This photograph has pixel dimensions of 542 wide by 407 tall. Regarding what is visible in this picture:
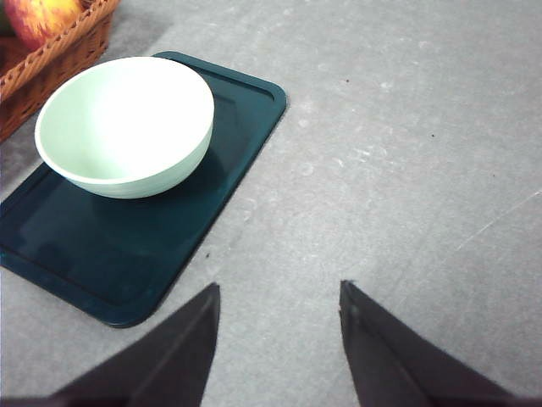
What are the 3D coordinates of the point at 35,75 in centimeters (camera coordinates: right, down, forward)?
(-21.1, -11.1, 33.5)

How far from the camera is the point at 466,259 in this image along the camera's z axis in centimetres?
30.0

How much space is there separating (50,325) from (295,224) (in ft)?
0.635

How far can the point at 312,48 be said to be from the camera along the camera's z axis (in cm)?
43.7

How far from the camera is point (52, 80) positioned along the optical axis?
0.376 meters

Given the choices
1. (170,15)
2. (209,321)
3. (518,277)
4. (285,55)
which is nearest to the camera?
(209,321)

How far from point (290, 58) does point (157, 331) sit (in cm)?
38.9

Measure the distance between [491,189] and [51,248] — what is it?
36.6 centimetres

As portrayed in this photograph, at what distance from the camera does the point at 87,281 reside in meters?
0.286

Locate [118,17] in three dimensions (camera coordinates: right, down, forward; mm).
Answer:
(-195, -225, 469)

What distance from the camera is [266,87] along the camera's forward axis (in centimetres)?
39.1

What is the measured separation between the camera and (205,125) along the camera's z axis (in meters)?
0.292

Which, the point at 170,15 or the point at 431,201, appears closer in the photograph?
the point at 431,201

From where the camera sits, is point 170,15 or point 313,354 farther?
point 170,15

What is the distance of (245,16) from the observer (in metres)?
0.470

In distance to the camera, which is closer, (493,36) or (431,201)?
(431,201)

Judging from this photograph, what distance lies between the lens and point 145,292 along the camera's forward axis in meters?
0.278

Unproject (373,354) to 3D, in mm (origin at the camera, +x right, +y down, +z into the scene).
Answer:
(22, 35, 89)

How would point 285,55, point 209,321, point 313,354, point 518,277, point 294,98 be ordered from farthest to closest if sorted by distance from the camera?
1. point 285,55
2. point 294,98
3. point 518,277
4. point 313,354
5. point 209,321

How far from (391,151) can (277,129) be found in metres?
0.110

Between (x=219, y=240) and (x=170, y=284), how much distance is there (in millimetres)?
50

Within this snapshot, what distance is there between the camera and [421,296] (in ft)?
0.932

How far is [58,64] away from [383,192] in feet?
1.077
